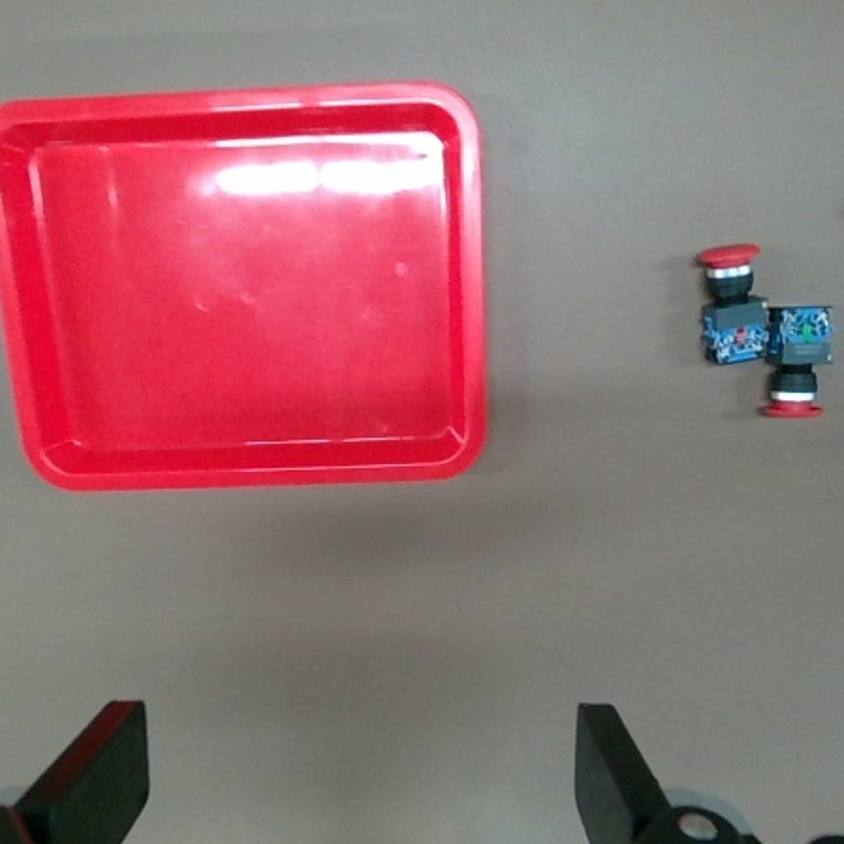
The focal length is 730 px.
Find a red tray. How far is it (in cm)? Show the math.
Pixel: (228, 104)
Edge pixels: (225, 93), (239, 485)
Apparent size = √((239 - 225)² + (485 - 93)²) = 392 px
True size ≈ 26.1 cm
Depth = focal length × true size / apparent size = 730 × 26.1 / 392 = 48.6 cm
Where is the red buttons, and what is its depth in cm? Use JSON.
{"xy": [734, 305], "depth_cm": 49.2}
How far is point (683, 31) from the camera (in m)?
0.476
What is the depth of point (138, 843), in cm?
63.4
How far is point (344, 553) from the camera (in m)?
0.565
